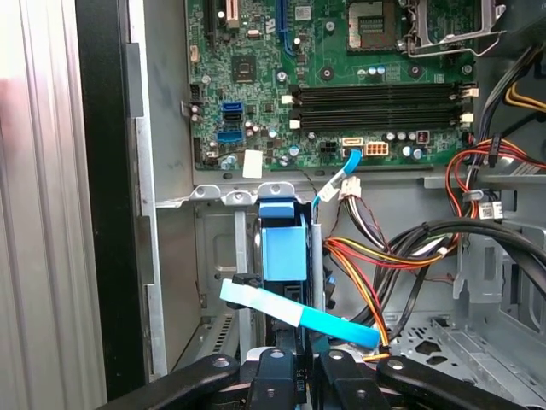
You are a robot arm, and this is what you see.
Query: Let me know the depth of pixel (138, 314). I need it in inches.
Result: It's 6.1 in away.
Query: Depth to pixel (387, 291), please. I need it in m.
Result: Estimated at 0.264 m.
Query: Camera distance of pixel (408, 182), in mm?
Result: It's roughly 316 mm from the lens.
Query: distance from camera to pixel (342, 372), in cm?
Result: It's 9.9 cm away.
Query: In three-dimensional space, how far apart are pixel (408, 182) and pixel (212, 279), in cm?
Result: Around 21.0 cm.
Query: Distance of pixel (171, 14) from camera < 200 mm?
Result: No.
